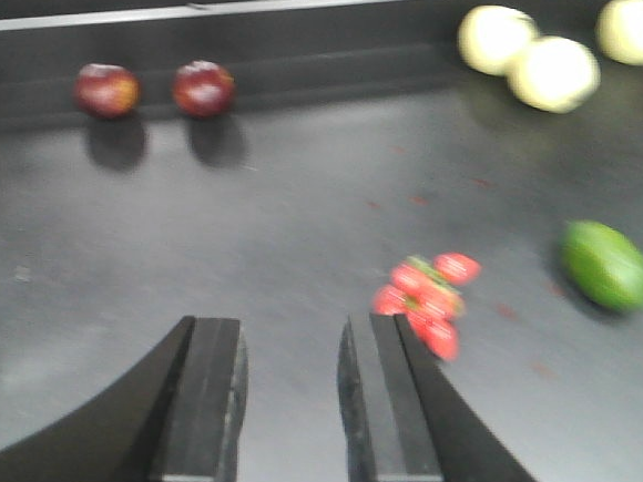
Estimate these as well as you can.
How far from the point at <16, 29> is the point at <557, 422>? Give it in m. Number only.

0.67

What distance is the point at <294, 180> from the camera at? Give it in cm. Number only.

57

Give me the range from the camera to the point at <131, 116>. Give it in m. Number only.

0.62

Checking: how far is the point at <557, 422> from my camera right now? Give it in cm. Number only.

41

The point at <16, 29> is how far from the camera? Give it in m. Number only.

0.60

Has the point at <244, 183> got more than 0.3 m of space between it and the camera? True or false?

True

